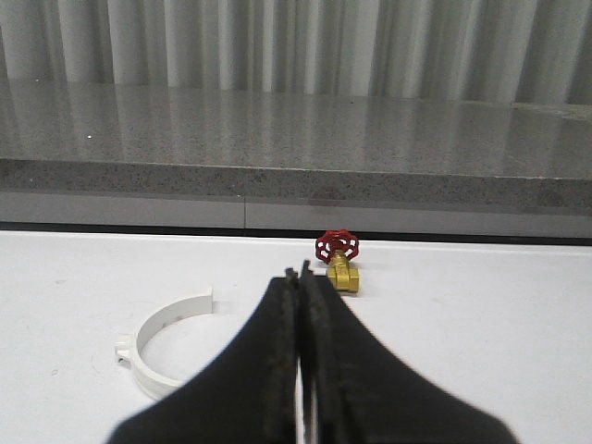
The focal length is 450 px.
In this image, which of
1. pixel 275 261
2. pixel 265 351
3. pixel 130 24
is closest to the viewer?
pixel 265 351

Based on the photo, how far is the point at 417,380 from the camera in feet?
0.237

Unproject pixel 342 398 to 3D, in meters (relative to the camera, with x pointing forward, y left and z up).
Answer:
(0.068, -0.007, -0.029)

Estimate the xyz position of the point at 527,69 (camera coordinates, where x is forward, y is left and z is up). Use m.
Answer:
(1.090, -0.550, 0.314)

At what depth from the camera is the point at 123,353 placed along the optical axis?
37.9 centimetres

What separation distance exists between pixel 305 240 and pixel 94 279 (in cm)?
25.5

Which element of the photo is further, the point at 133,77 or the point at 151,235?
the point at 133,77

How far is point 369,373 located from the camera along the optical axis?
7.4 cm

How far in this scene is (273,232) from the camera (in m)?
0.612

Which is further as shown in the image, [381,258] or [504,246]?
[504,246]

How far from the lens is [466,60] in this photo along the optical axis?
1066 mm

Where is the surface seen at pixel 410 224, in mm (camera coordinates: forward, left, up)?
(605, -151, -30)

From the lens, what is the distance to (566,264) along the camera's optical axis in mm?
566

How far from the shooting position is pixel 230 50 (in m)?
1.033

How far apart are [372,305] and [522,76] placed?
87.0 centimetres

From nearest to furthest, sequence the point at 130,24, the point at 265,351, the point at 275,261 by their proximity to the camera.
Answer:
the point at 265,351 → the point at 275,261 → the point at 130,24

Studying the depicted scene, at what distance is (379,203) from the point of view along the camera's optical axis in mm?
588

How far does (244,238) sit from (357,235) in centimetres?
15.2

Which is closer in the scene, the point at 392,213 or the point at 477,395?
the point at 477,395

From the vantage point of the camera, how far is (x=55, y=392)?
34.8 cm

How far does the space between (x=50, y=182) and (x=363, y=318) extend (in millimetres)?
418

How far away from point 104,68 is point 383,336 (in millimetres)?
991

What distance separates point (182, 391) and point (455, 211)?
575 millimetres
